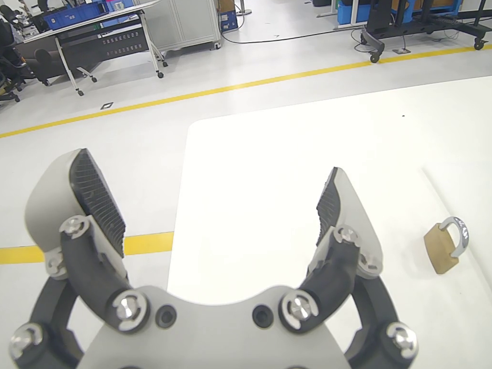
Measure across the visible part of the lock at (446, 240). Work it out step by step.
True span ≈ 4.3 cm
Edges: (437, 223), (458, 262)
Span in the image = sqrt((458 - 437)^2 + (262 - 223)^2) = 44 px
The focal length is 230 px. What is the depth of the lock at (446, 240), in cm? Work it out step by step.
Distance = focal length * true span / span in the image = 230 * 4.3 / 44 = 22.5 cm
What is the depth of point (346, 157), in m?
0.372
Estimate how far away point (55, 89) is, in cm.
281.9
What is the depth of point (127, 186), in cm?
134.5
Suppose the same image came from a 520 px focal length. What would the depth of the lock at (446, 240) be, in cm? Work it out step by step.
Distance = focal length * true span / span in the image = 520 * 4.3 / 44 = 50.8 cm
